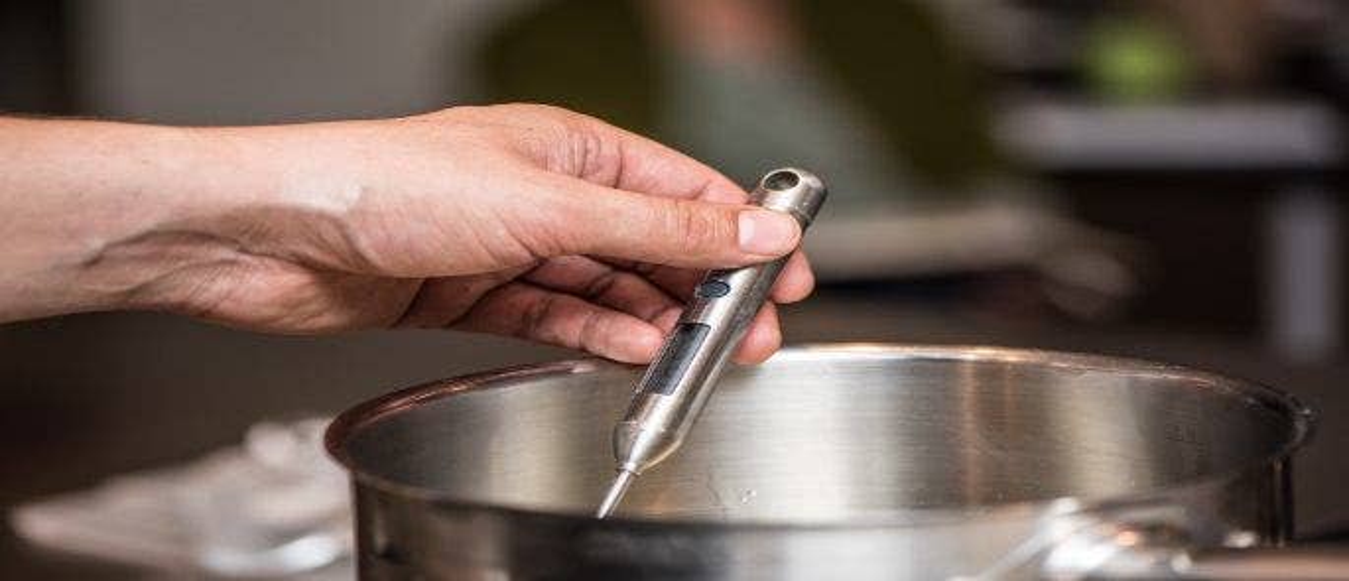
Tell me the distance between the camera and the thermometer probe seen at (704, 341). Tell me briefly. Somewhere near 945 mm.
